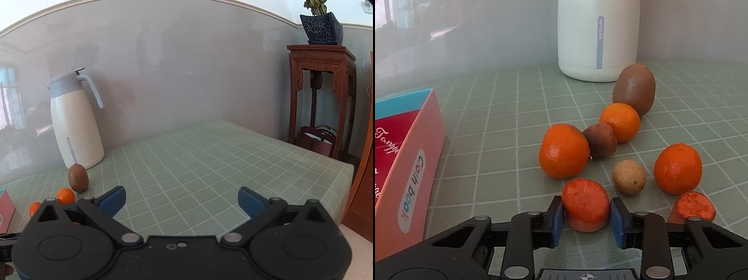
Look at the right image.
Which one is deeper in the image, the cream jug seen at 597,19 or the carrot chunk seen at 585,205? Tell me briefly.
The cream jug, by depth.
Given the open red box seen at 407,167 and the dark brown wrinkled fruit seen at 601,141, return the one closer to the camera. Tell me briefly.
The open red box sits closer.
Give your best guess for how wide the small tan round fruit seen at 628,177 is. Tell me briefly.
About 26 millimetres, judging by the image.
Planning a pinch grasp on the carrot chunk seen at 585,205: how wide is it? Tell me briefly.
Probably around 27 millimetres.
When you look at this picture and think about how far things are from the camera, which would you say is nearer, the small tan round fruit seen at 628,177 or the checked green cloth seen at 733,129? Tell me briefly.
Pretty sure it's the small tan round fruit.
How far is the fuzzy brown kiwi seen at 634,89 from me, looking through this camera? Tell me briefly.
Approximately 242 millimetres.
